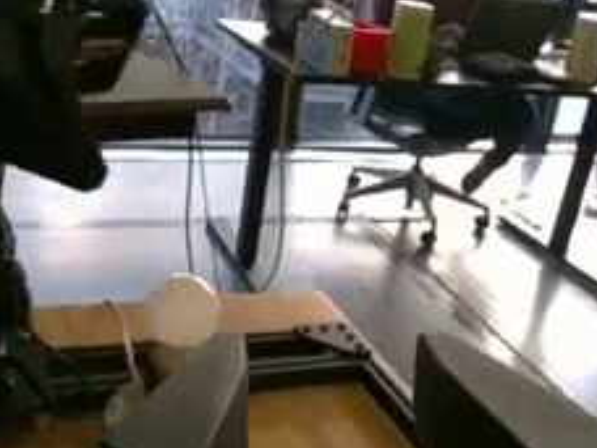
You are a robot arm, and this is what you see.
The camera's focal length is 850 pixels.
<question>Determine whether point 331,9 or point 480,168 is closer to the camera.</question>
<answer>Point 331,9 is in front.</answer>
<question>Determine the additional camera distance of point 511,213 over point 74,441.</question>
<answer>3.08 m behind.</answer>
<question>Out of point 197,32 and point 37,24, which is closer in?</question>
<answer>Point 37,24 is closer.</answer>
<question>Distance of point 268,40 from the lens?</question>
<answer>Its depth is about 2.71 m.</answer>
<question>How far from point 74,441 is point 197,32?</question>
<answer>About 3.28 m, straight-line.</answer>
